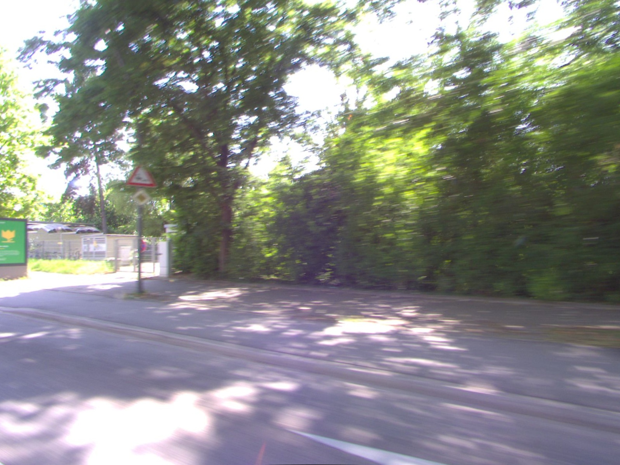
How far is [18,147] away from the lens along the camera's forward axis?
18394mm

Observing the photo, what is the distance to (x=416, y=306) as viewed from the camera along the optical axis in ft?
28.0

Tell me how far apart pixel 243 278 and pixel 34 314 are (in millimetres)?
6540

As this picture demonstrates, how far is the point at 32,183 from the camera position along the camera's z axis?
18.7m

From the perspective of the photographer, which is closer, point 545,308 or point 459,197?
point 545,308

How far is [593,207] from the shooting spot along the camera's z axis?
8.01m

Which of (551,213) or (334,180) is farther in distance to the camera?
(334,180)

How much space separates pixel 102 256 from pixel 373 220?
19633 mm

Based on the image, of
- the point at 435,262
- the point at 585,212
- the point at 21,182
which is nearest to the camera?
the point at 585,212

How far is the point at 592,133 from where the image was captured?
24.5ft

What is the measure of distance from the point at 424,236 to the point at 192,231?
1016cm

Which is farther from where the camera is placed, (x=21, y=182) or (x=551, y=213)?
(x=21, y=182)

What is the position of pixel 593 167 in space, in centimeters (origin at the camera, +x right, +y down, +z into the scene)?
(591, -130, 795)

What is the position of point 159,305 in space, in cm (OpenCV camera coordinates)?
(-352, 164, 887)

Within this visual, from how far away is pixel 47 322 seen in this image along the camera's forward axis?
786 centimetres

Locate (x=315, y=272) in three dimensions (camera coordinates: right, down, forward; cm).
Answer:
(18, 125, 1218)

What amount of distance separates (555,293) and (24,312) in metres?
12.1

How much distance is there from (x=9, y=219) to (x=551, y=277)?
63.9ft

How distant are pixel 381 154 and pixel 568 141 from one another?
206 inches

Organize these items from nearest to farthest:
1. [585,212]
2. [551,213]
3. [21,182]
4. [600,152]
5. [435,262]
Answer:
[600,152] < [585,212] < [551,213] < [435,262] < [21,182]

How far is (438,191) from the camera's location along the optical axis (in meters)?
10.3

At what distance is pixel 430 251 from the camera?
983 cm

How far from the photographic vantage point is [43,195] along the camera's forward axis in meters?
19.4
